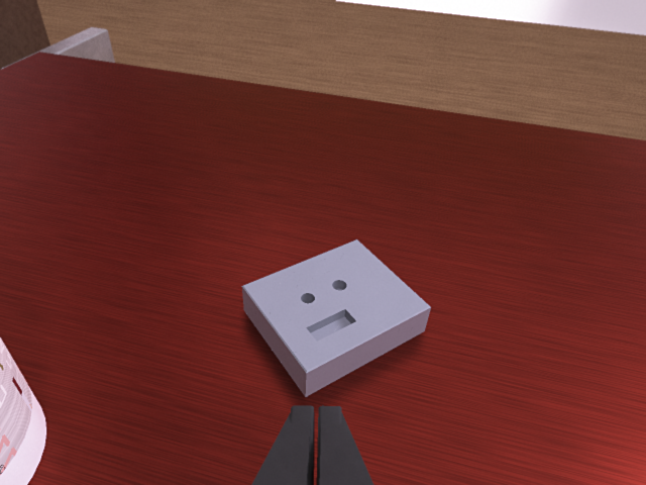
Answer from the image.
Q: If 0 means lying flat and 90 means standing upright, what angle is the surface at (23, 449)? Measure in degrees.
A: 89
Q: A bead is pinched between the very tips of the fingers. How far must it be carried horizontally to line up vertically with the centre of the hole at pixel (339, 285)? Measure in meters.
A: 0.090
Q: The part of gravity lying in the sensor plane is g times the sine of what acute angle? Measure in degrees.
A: 50
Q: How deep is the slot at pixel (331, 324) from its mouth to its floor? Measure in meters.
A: 0.005
